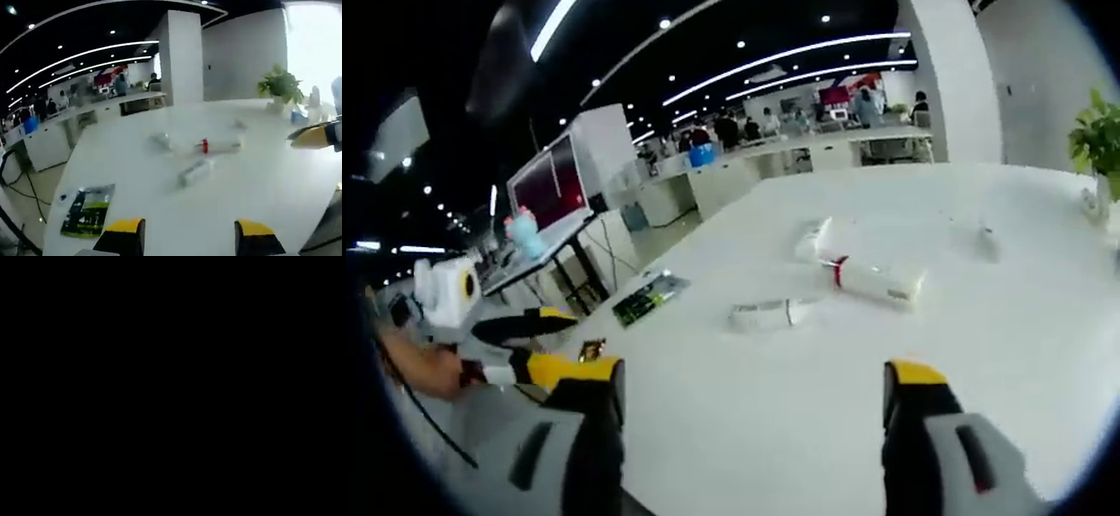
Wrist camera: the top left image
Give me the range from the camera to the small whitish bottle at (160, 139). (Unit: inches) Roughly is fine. ~23in.
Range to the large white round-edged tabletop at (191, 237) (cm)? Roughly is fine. ~19cm.
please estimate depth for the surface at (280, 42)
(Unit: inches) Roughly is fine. ~68in.
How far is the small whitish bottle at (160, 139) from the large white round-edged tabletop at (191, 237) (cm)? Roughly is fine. ~41cm.
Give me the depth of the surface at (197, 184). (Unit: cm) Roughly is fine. ~31cm.
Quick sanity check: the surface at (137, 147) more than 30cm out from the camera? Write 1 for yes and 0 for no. 1
